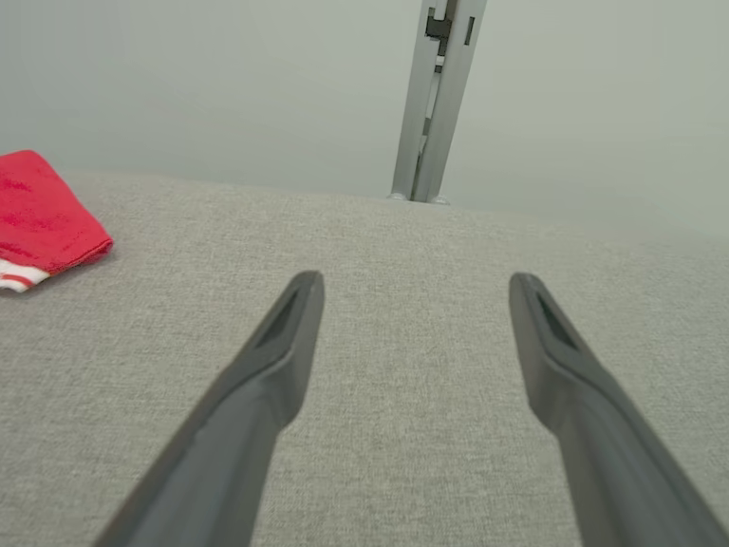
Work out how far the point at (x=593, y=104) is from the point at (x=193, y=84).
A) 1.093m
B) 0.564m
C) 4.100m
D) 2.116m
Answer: B
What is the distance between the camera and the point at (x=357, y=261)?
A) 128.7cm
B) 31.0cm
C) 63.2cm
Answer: B
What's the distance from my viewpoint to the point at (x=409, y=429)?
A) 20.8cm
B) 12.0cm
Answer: A
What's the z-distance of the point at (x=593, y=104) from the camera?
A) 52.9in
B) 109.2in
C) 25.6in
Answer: C
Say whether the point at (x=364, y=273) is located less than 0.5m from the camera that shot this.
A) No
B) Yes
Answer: B
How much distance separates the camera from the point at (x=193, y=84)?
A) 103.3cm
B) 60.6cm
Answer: B
